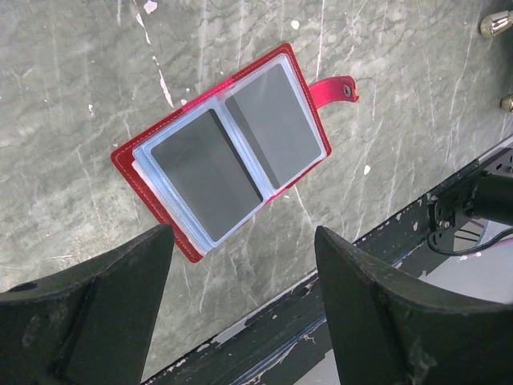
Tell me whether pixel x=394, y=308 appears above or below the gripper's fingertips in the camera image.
Below.
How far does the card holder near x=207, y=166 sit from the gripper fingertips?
3.6 inches.
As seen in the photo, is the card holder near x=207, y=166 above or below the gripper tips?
Above.
